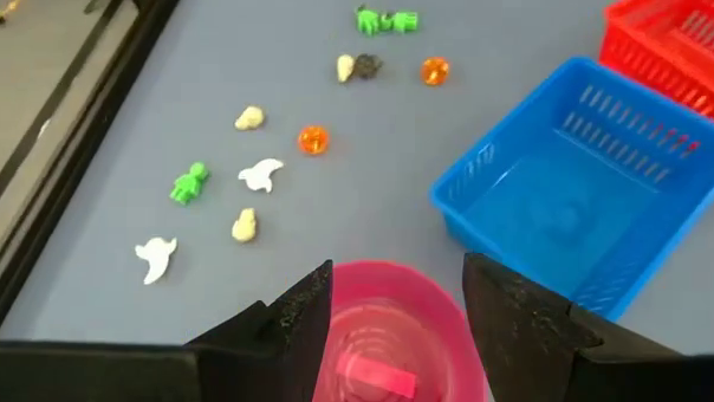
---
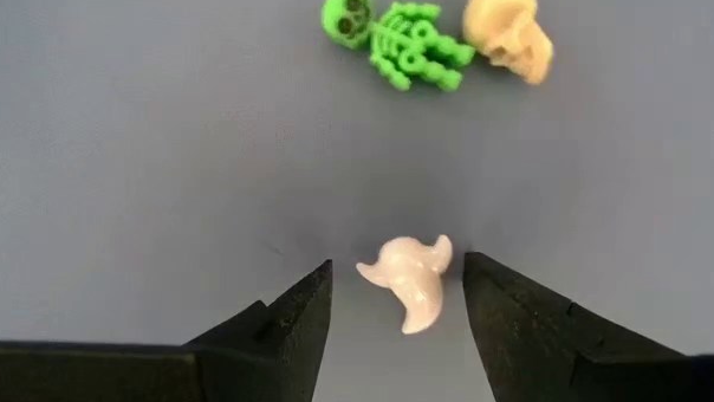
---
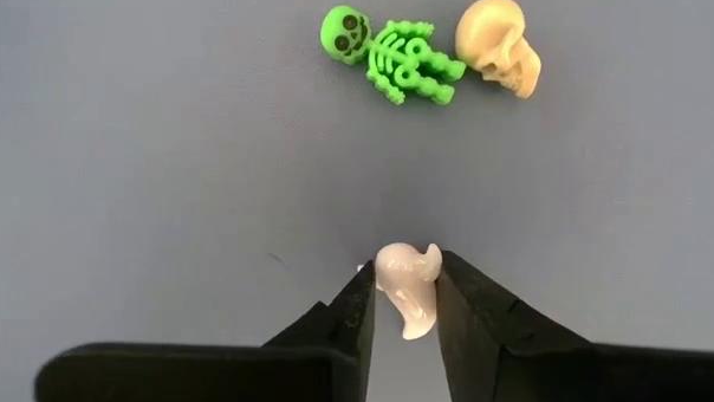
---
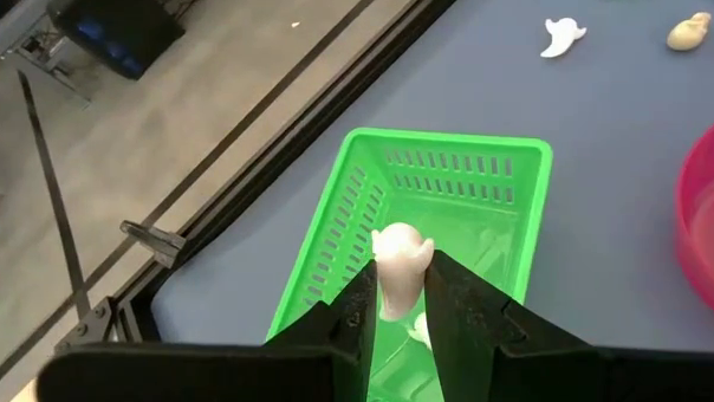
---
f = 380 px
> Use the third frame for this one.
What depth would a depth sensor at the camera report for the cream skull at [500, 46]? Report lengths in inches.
3.3 in
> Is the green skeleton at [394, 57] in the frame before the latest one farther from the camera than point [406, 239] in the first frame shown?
no
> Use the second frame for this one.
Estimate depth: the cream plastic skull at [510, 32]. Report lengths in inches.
3.2 in
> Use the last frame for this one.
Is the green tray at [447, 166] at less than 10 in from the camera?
yes
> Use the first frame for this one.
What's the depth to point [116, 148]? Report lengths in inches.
13.3 in
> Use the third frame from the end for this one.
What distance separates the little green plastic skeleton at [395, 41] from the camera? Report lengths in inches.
3.3 in
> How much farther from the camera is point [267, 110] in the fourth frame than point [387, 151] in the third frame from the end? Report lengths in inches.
60.5 in
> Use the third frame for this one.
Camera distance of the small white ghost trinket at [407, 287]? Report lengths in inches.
4.0 in
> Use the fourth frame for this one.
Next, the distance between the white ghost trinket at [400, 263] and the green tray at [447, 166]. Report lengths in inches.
5.1 in
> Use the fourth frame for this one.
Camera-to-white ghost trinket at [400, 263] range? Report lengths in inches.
4.0 in
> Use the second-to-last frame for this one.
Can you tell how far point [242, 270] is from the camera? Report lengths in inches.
4.5 in
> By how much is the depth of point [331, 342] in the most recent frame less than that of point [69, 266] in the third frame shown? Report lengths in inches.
2.1 in
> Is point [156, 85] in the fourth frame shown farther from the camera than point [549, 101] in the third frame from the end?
yes
